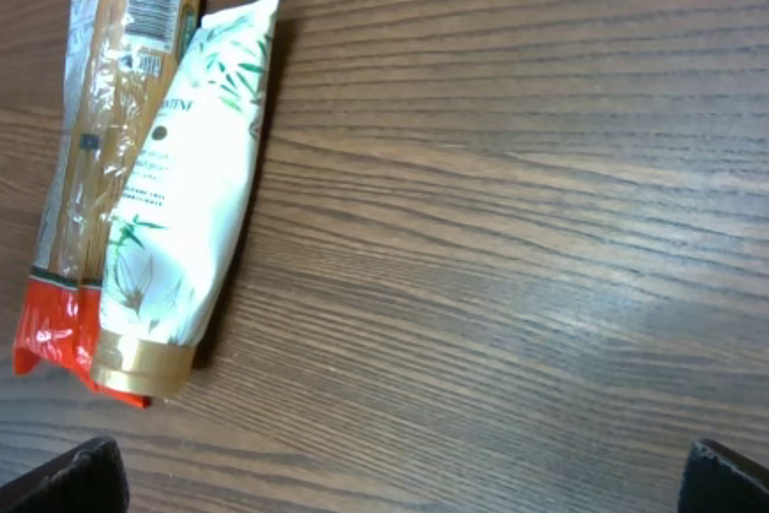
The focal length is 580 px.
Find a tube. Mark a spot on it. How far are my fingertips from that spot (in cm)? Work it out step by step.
Where the fingertips would meet: pixel (397, 469), depth ≈ 9.5 cm
Tube: pixel (182, 206), depth ≈ 29.0 cm
Forward = object depth - fingertip depth = 29.0 - 9.5 = 19.5 cm
Right of the fingertips ≈ -10.9 cm
Down from the fingertips ≈ -6.2 cm
Total distance = √(forward² + right² + down²) = √(19.5² + (-10.9)² + (-6.2)²) = 23.2 cm
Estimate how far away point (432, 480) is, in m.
0.263
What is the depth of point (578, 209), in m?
0.248
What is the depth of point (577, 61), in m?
0.253
